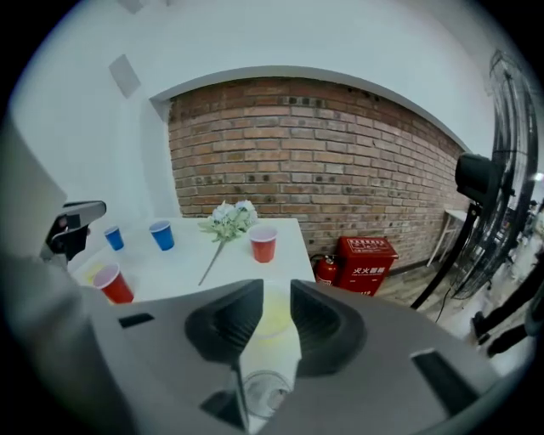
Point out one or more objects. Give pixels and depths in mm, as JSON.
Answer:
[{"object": "yellow cup", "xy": [273, 319], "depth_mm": 177}]

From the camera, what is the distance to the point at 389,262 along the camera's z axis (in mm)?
622

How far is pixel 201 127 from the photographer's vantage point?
55.8 cm

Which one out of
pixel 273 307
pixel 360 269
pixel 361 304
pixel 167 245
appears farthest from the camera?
pixel 360 269

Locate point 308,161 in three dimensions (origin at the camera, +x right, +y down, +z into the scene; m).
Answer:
(0.158, -0.297, 0.644)

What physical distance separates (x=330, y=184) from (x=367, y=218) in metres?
0.379

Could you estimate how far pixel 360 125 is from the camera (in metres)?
0.558

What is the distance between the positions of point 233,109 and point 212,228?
613 millimetres

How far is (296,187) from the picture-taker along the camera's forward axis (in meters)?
0.697

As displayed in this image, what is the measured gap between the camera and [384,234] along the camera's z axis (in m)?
0.828

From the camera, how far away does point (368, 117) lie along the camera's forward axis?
0.535 m

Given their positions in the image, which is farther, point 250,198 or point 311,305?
point 250,198

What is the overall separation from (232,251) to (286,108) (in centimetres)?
70.1

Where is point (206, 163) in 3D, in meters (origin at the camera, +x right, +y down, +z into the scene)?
(-0.407, -0.299, 0.635)

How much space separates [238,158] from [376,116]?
0.842m

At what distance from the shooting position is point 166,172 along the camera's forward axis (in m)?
0.605

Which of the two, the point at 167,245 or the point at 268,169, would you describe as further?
the point at 268,169

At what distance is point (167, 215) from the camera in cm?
64.0
